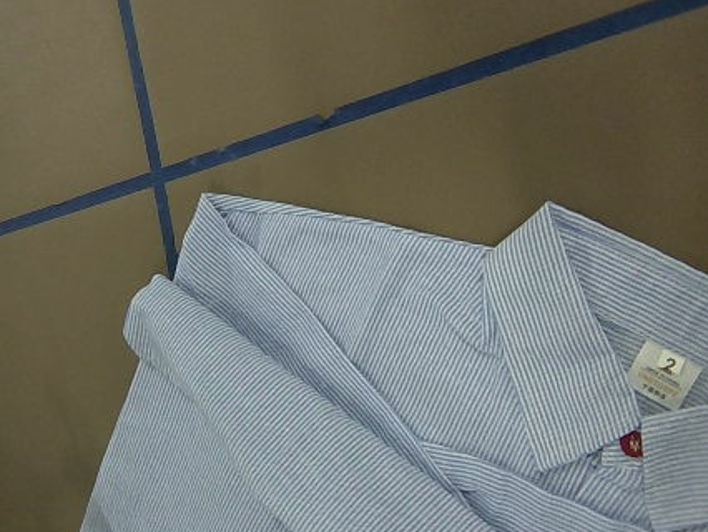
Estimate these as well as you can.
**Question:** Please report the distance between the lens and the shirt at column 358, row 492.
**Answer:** 0.417 m.

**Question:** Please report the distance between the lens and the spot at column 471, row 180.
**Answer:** 0.394 m.

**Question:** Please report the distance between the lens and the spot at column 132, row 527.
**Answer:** 0.500 m.

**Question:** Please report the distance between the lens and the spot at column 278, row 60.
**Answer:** 0.443 m.

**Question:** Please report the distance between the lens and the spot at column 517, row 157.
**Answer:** 0.383 m.

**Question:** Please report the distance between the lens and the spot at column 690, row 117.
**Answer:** 0.346 m.

